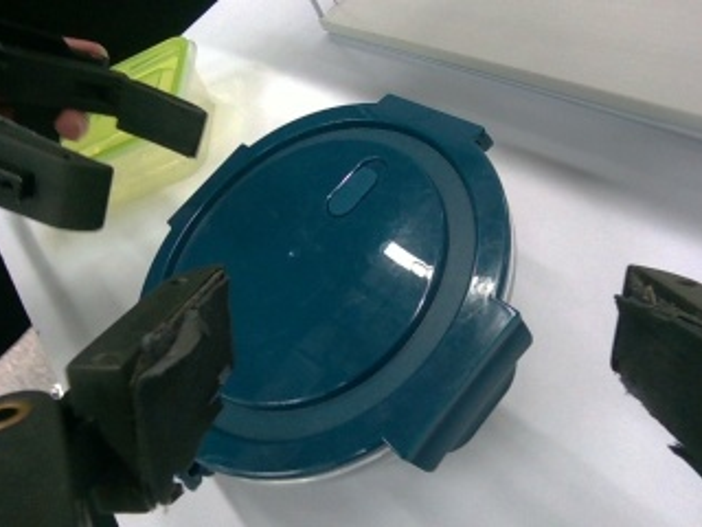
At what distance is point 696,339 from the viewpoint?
6.9 cm

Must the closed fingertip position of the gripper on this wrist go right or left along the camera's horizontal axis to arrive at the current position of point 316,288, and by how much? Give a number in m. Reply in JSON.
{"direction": "left", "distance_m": 0.027}

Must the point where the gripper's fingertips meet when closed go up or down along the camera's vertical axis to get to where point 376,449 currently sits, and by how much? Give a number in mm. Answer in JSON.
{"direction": "down", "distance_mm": 43}

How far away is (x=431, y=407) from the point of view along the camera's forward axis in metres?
0.126

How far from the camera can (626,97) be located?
212 mm

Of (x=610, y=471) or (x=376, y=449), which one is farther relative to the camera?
(x=610, y=471)

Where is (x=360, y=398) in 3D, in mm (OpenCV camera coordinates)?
(3, 38, 135)

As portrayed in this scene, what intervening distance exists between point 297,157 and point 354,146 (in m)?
0.026

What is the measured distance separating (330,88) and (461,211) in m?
0.214

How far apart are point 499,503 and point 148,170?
31.5 cm

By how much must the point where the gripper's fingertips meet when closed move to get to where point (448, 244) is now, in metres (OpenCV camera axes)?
(0.015, -0.012, 0.037)

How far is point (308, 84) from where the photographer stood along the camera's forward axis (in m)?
0.345

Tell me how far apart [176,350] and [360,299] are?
0.271ft

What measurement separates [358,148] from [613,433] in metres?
0.141

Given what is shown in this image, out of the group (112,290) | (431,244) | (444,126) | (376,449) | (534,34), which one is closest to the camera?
(376,449)

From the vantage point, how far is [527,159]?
236 millimetres

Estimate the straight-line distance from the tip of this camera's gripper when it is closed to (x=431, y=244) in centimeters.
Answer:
4.1

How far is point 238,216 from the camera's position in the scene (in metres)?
0.196

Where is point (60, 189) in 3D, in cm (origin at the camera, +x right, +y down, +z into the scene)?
(-8.5, -2.2, 14.5)

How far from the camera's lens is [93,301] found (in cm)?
32.4

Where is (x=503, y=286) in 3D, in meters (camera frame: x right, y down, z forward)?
(0.044, 0.007, 0.134)

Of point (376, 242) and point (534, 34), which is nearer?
point (376, 242)

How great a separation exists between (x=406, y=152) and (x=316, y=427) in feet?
0.329

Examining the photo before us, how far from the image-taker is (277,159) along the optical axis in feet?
0.670

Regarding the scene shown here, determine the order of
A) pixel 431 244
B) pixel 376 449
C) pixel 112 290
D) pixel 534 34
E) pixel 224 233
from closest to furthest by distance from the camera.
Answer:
1. pixel 376 449
2. pixel 431 244
3. pixel 224 233
4. pixel 534 34
5. pixel 112 290

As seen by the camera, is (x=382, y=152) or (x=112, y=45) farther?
(x=112, y=45)

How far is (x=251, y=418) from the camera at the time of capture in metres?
0.148
